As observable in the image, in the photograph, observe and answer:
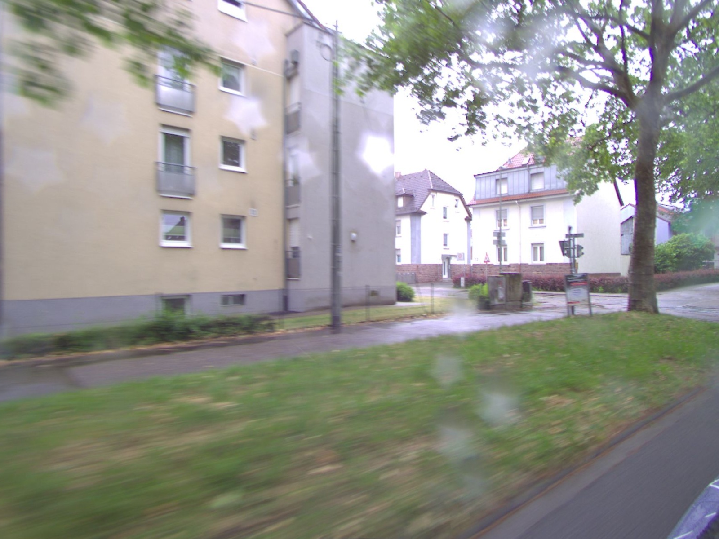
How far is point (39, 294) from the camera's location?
12.6 m

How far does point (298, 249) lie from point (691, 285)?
1161 inches

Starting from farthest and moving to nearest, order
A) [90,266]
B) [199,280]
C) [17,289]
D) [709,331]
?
[199,280], [90,266], [17,289], [709,331]

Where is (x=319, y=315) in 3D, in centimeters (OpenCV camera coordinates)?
(-140, 154, 1566)

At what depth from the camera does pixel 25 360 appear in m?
8.22

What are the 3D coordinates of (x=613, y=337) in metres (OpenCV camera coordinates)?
(4.99, 1.27, 8.69)

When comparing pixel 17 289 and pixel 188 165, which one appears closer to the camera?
pixel 17 289

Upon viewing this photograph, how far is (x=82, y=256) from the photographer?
1325cm

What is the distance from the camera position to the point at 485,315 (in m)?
14.7

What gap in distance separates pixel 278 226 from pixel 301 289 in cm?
258

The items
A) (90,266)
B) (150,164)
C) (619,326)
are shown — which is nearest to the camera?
(619,326)

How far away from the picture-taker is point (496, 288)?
17129 mm

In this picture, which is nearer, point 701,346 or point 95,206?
point 701,346

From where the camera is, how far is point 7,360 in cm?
808

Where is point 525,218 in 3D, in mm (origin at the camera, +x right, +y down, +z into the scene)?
(14029, -4122, 37521)

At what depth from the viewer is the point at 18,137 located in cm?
1228

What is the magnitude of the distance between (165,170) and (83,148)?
2448 mm

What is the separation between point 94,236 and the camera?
529 inches

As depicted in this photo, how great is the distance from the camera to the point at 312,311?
16.8m

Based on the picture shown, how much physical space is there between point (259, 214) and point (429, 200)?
33.4 meters

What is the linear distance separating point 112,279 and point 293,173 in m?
7.46

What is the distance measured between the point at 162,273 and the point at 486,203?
1236 inches

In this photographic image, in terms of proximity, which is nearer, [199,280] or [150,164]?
[150,164]
